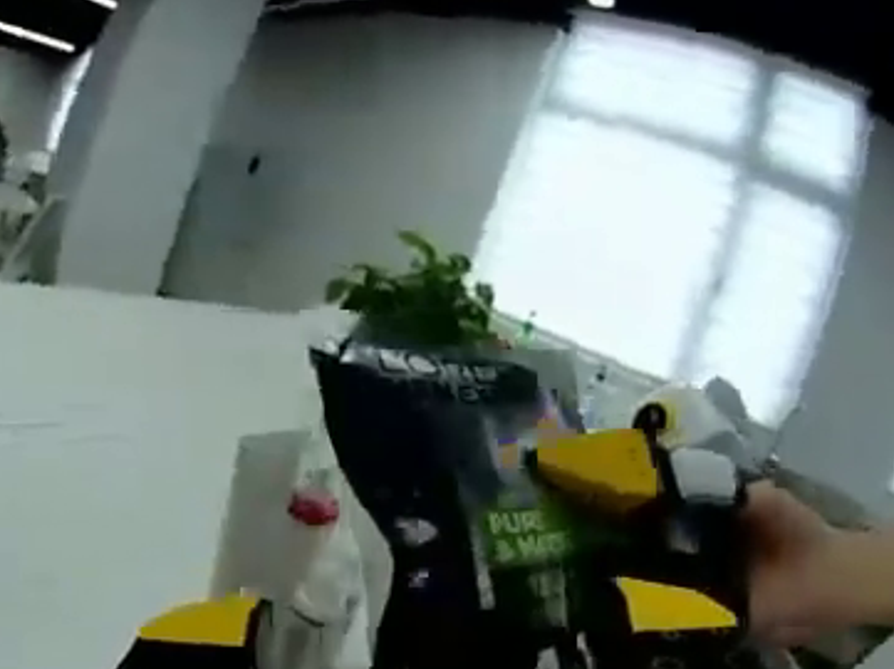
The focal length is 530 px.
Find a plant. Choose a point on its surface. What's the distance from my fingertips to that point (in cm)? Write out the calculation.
Where the fingertips would meet: pixel (419, 550), depth ≈ 12.4 cm
Plant: pixel (427, 306), depth ≈ 108.2 cm
Ahead = object depth - fingertip depth = 108.2 - 12.4 = 95.8 cm
Right of the fingertips ≈ -0.2 cm
Down from the fingertips ≈ -13.8 cm
Distance = √(ahead² + right² + down²) = √(95.8² + (-0.2)² + (-13.8)²) = 96.8 cm
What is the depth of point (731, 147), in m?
2.160
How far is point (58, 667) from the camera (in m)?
0.229
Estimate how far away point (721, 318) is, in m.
2.191
